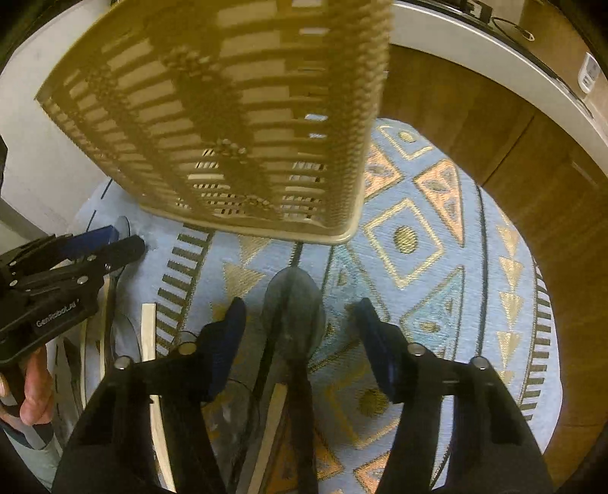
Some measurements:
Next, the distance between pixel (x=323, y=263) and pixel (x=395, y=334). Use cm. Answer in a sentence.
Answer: The distance from pixel (x=323, y=263) to pixel (x=395, y=334) is 6.3 centimetres.
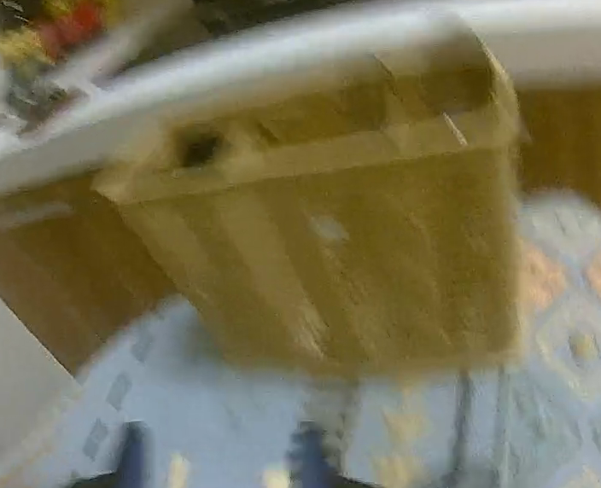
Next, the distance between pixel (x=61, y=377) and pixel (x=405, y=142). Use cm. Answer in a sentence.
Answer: The distance from pixel (x=61, y=377) to pixel (x=405, y=142) is 85.9 centimetres.
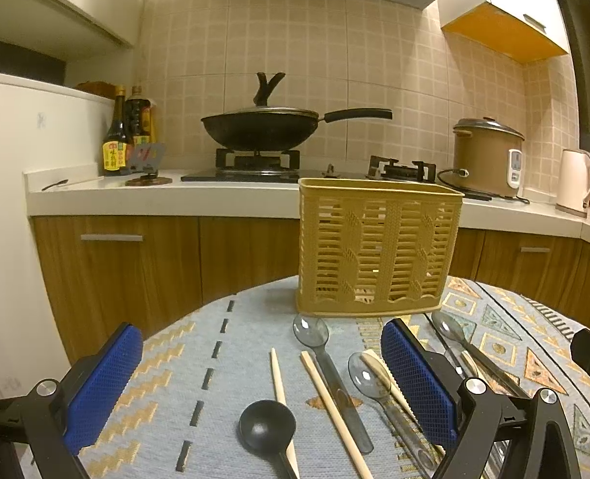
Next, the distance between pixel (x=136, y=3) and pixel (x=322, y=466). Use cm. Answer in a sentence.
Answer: The distance from pixel (x=136, y=3) to pixel (x=322, y=466) is 134.1 centimetres.
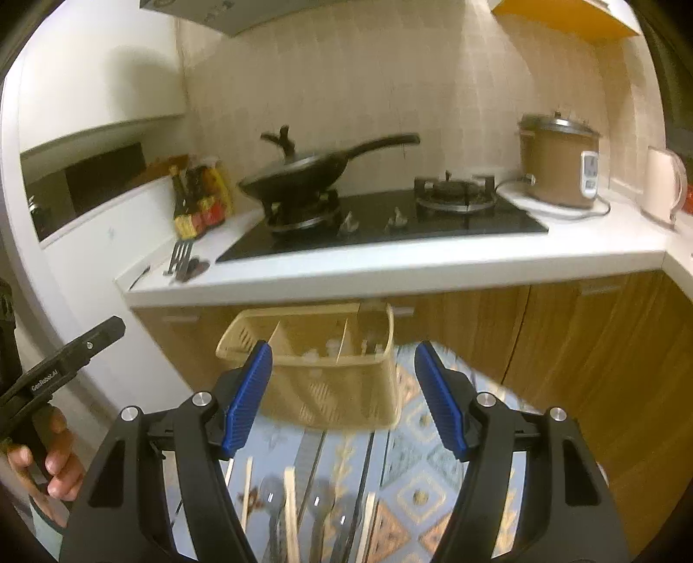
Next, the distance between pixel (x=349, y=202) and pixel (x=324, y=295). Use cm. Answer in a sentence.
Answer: The distance from pixel (x=349, y=202) to pixel (x=324, y=295) is 40.1 centimetres.
